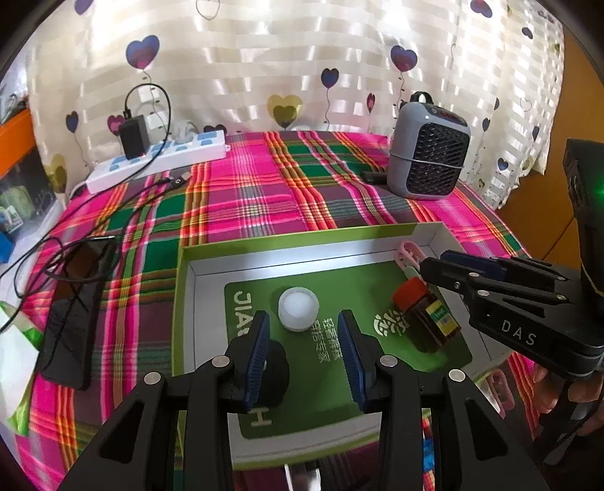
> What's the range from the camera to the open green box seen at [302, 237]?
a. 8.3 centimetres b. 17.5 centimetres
b
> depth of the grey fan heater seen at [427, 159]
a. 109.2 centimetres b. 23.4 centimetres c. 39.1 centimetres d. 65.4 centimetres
b
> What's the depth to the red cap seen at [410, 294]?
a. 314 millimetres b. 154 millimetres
b
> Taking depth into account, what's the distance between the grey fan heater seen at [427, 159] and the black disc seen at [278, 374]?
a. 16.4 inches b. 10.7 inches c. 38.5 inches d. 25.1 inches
b
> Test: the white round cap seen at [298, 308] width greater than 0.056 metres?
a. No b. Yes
a
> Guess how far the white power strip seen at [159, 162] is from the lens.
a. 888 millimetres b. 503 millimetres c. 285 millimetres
c
